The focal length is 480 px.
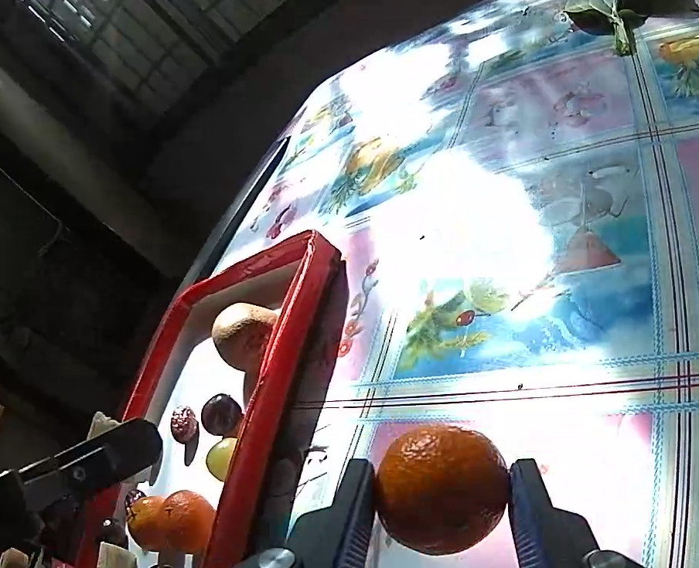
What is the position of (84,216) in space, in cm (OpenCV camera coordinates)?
(-110.5, -31.0, 174.3)

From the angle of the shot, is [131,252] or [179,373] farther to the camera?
[131,252]

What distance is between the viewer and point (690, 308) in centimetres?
14.4

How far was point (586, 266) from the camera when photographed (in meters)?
0.190

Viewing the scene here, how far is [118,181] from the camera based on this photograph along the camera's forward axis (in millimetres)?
1893

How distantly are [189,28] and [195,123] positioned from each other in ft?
1.278

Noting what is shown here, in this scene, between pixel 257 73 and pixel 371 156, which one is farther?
pixel 257 73

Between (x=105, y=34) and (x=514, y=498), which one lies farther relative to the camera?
(x=105, y=34)

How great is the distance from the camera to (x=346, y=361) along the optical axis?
26.0cm

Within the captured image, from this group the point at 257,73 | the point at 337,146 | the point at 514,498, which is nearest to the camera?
the point at 514,498

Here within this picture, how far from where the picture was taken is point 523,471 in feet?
0.333

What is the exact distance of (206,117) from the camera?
1.735m

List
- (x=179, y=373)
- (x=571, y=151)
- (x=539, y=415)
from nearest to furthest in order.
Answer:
(x=539, y=415)
(x=571, y=151)
(x=179, y=373)

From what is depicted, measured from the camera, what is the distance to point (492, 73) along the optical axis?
386 millimetres

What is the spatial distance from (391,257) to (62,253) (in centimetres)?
185.4

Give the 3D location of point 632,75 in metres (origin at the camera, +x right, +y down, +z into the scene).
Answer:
(0.181, -0.151, 0.259)

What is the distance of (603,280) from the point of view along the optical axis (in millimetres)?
180

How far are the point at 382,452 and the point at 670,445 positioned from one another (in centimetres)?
12.3

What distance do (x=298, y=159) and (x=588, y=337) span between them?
472mm

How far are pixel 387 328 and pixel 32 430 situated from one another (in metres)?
1.936

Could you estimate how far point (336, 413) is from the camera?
0.238m

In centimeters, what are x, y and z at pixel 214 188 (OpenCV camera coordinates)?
(-58.0, -41.0, 194.7)

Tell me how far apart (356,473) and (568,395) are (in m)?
0.094
